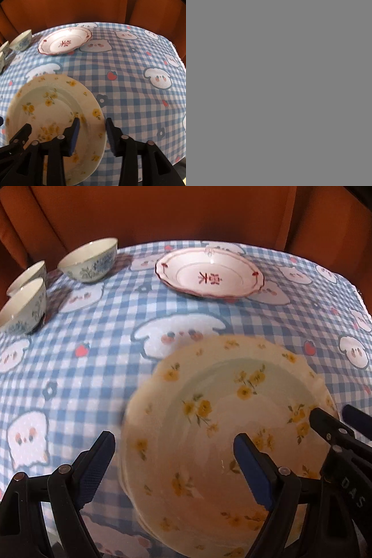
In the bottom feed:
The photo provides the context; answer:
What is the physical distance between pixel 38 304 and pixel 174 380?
26.2cm

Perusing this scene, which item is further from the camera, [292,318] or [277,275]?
[277,275]

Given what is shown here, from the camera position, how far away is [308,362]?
20.2 cm

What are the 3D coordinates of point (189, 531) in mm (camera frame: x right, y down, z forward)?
(5, 109, 84)

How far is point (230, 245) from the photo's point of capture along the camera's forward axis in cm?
35.5

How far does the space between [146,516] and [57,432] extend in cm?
14.5

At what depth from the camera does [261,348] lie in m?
0.16

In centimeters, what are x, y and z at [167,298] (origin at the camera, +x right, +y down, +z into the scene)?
(-2.6, -11.5, 25.3)

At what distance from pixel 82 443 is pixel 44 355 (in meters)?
0.16

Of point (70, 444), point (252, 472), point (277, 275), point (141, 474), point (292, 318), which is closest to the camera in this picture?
point (252, 472)

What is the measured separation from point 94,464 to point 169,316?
205 mm

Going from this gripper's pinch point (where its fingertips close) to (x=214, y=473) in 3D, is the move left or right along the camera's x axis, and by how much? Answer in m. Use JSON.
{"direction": "right", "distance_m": 0.036}

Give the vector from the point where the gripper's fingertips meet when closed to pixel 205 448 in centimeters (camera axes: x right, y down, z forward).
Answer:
(2.7, 2.0, 1.3)

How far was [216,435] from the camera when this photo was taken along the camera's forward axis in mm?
146

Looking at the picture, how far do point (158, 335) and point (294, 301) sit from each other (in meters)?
0.26

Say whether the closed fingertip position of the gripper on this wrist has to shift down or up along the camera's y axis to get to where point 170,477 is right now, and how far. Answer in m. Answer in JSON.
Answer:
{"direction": "down", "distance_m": 0.035}

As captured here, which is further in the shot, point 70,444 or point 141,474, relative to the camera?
point 70,444

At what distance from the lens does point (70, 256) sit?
0.823 ft

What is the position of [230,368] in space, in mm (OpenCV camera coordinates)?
(40, -4, 156)

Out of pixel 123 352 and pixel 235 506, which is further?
pixel 123 352

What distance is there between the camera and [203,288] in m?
0.26

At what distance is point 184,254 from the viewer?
280 millimetres

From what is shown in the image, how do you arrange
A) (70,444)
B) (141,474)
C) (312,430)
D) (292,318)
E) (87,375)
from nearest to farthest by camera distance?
(141,474) → (312,430) → (70,444) → (87,375) → (292,318)

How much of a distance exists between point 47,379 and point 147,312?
172 millimetres

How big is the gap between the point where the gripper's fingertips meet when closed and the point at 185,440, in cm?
1.9

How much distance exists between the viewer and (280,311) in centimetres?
24.9

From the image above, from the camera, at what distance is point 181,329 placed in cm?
22.2
